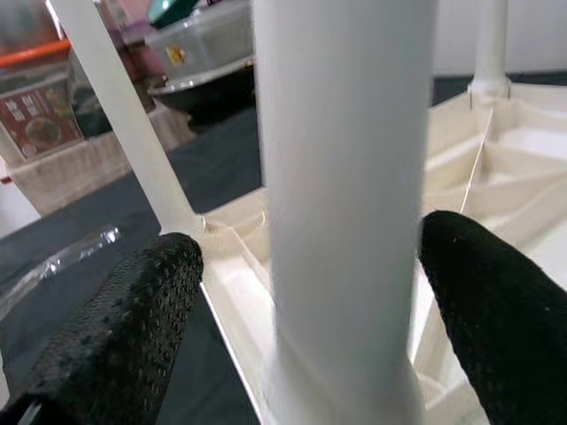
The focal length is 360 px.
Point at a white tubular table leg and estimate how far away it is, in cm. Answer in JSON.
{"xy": [343, 70], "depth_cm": 6.5}
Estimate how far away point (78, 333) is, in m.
0.06
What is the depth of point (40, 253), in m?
0.51
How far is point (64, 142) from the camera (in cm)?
102.0
